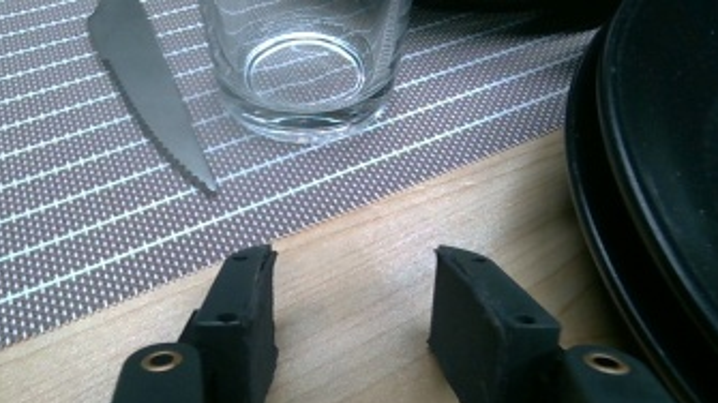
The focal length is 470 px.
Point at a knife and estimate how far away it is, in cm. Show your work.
Position in the image: (123, 39)
Opposite edges: (129, 108), (176, 87)
Size in the image = sqrt((176 - 129)^2 + (108 - 87)^2) = 51 px
Physical size ≈ 1.7 cm
Distance = focal length * physical size / size in the image = 470 * 1.7 / 51 = 15.7 cm
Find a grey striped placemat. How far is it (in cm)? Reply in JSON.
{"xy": [52, 219], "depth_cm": 12.7}
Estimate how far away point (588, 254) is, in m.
0.123
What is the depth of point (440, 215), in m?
0.129
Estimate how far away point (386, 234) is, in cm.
12.6
